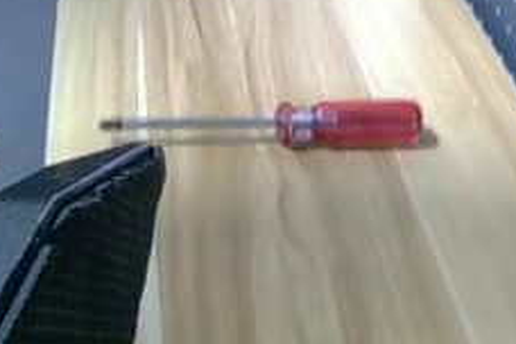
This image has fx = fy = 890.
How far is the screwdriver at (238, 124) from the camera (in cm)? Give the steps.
True span ≈ 18.3 cm
Endpoints: (100, 124), (422, 124)
Apparent span = 422 - 100 = 322 px
Distance = focal length × true span / apparent span = 890 × 18.3 / 322 = 50.6 cm
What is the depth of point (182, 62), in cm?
56.6
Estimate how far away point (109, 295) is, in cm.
8.5
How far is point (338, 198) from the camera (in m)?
0.482
